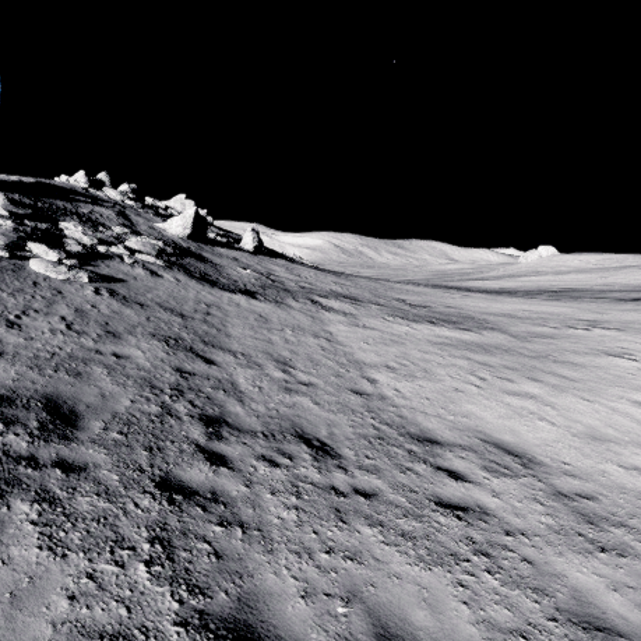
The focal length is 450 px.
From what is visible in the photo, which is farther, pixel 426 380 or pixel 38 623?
pixel 426 380

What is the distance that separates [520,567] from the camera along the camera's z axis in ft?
18.8

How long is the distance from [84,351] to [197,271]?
38.1ft

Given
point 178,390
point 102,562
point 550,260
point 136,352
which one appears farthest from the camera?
point 550,260

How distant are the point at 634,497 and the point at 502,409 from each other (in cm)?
321

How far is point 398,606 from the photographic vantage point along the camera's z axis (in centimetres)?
463

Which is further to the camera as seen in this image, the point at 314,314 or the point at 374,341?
the point at 314,314

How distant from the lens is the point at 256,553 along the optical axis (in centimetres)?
490

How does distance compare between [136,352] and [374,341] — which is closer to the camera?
[136,352]

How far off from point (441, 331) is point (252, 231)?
78.4ft

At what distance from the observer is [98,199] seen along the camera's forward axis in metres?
28.9

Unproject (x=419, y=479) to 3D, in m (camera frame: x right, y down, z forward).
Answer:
(1.64, 2.69, 7.34)

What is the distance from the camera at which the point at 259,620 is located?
404cm

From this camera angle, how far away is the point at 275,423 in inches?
323

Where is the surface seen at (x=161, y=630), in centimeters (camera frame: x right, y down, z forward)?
(-143, 279, 366)

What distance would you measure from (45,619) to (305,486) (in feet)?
12.0

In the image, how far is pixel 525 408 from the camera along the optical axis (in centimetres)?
1103

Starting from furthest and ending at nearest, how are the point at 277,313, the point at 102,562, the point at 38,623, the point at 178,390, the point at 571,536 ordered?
the point at 277,313, the point at 178,390, the point at 571,536, the point at 102,562, the point at 38,623

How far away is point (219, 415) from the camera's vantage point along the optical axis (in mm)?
7977

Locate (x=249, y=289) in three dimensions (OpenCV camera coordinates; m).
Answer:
(-3.15, -1.24, 19.50)

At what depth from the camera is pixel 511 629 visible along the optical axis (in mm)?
4689

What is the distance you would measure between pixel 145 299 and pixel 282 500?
9.69m

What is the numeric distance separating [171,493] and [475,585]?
393 cm
